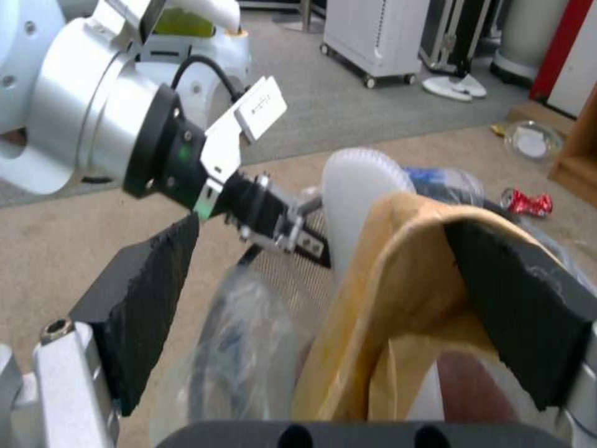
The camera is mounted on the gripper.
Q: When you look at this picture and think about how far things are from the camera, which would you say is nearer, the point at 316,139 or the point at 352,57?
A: The closer one is the point at 316,139.
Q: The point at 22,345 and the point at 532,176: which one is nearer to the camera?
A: The point at 22,345 sits closer.
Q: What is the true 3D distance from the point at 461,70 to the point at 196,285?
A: ~189cm
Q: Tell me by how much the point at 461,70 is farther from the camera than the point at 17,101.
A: 168cm.
